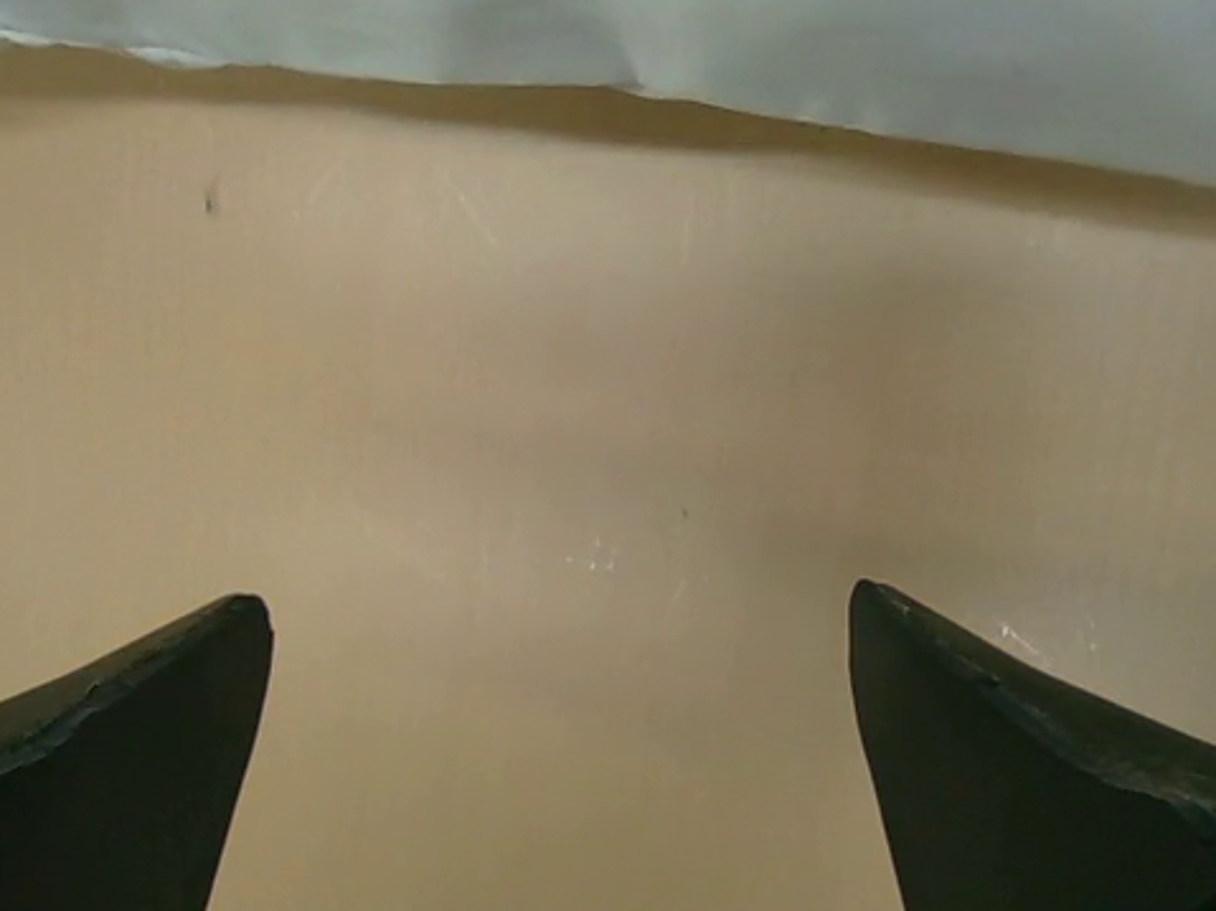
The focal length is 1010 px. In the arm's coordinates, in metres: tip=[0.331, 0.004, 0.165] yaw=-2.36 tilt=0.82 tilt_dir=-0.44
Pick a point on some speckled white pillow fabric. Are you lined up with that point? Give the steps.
Speckled white pillow fabric: pixel (1163, 19)
Spot straight below the gripper: (745, 494)
Error right in the picture ≈ 0.084 m
Error up in the picture ≈ 0.089 m
Picture right, in the arm's axes = (cos(yaw), sin(yaw)) = (cos(-2.36), sin(-2.36)) = (-0.710, -0.704)
Picture up, in the arm's axes = (-sin(yaw), cos(yaw)) = (0.704, -0.710)
Move = error right · picture right + error up · picture up = 0.084 · (-0.710, -0.704) + 0.089 · (0.704, -0.710) = (0.003, -0.122) m
Target = tip + move = (0.331, 0.004) + (0.003, -0.122) = (0.334, -0.118) m
Length of the move = √(0.003² + (-0.122)²) = 0.122 m
Lined up (within 0.02 m)? 0.122 ≥ 0.02, so no
